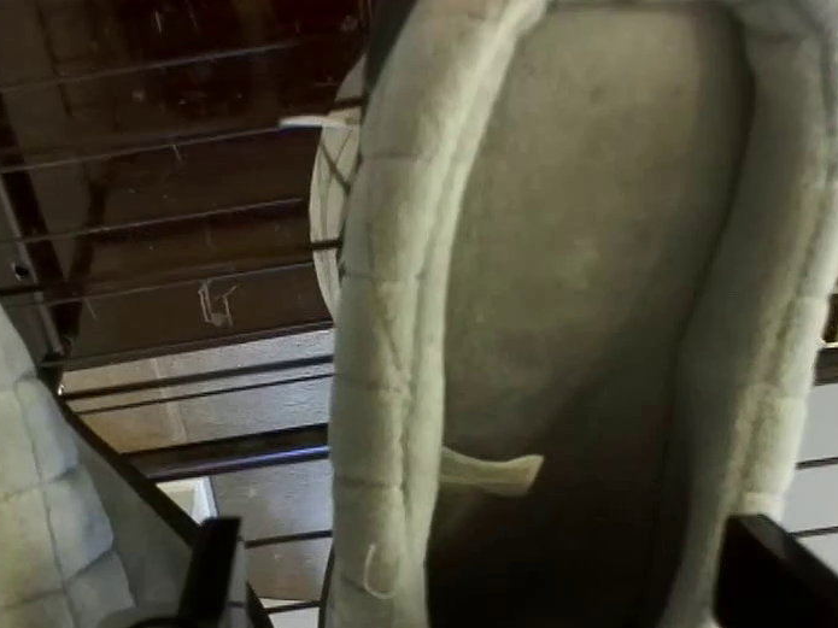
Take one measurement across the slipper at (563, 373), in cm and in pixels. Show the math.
Actual span ≈ 8.8 cm
Endpoints: (335, 373), (810, 373)
Apparent span = 810 - 335 = 475 px
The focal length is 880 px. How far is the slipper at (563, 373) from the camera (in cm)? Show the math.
Distance from the camera = focal length · actual span / apparent span = 880 · 8.8 / 475 = 16.3 cm
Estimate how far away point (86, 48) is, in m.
0.463
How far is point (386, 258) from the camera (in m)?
0.149
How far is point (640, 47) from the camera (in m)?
0.145
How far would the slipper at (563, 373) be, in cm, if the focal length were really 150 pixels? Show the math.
Distance from the camera = focal length · actual span / apparent span = 150 · 8.8 / 475 = 2.8 cm
